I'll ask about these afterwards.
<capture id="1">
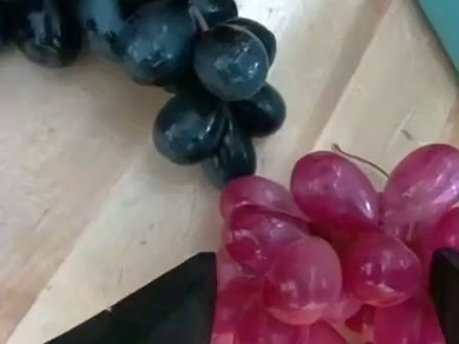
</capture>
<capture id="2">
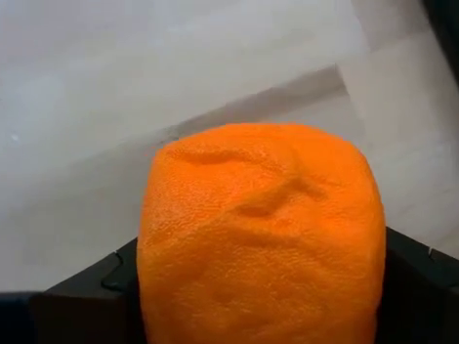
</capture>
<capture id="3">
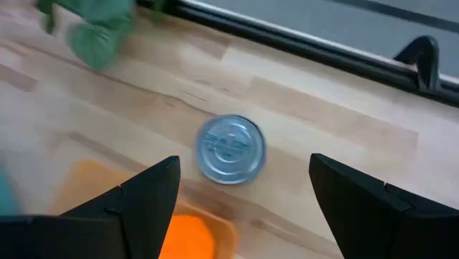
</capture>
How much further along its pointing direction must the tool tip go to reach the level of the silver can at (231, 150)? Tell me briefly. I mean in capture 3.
Roughly 14.6 cm.
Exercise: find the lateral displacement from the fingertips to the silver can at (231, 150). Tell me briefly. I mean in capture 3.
Probably 0.8 cm to the left.
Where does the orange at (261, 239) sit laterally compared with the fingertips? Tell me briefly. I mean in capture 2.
For the orange at (261, 239): 0.6 cm to the left.
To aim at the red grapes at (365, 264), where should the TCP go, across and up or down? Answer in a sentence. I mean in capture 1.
I'd say 0.5 cm to the right and 0.8 cm up.
